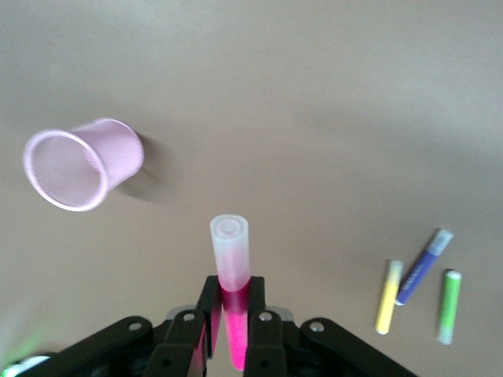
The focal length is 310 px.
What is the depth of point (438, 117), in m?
0.350
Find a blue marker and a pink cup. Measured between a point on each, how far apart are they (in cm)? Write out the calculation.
Blue marker: pixel (444, 236), depth ≈ 40.1 cm
Pink cup: pixel (74, 165), depth ≈ 38.3 cm
Offset in the image plane ≈ 48.9 cm
Depth offset = 40.1 − 38.3 = 1.8 cm
Distance = √(offset in the image plane² + depth offset²) = √(48.9² + 1.8²) = 48.9 cm
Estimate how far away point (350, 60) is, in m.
0.337
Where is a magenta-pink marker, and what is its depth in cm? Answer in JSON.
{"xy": [229, 228], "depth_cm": 12.9}
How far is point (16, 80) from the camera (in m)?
0.384
